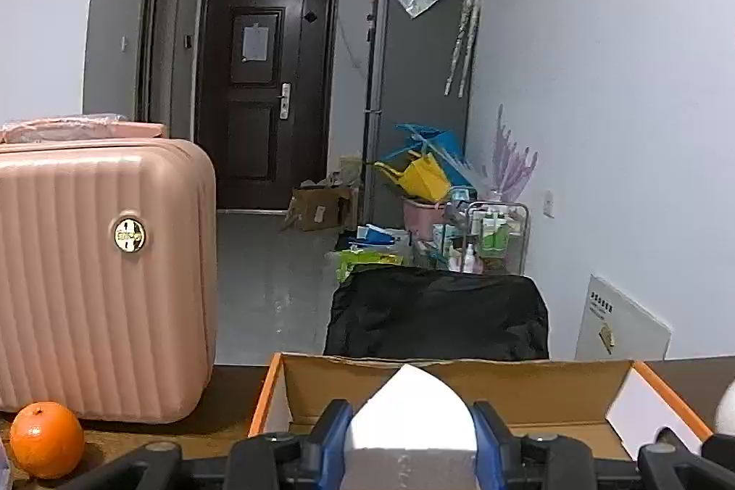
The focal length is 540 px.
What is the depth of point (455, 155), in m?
2.539
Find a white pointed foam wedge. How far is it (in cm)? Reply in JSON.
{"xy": [412, 415], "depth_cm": 14.1}
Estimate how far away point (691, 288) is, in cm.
109.3
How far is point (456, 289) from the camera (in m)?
1.238
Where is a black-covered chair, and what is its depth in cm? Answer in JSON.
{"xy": [438, 314], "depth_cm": 124.5}
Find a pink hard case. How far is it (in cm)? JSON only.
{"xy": [54, 274], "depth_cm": 35.0}
